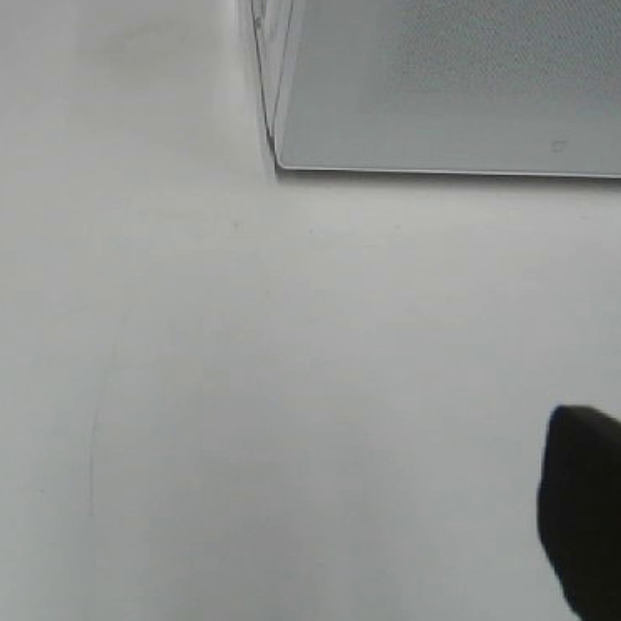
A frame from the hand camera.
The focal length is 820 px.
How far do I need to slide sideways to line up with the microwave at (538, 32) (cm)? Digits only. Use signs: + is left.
-19.1

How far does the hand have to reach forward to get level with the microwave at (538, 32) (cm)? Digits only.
36.4

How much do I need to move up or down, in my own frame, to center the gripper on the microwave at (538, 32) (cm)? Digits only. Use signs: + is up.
2.5

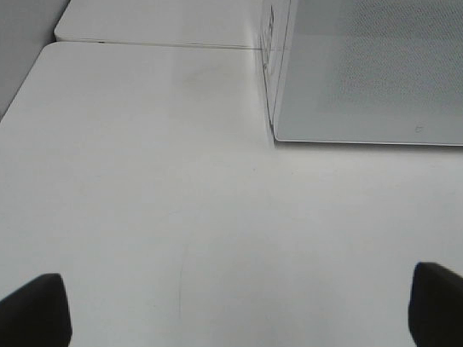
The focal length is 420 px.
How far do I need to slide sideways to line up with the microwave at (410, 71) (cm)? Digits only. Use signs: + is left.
-19.3

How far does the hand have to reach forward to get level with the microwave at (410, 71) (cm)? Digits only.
36.4

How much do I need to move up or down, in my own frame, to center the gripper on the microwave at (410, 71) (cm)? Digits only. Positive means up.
2.5

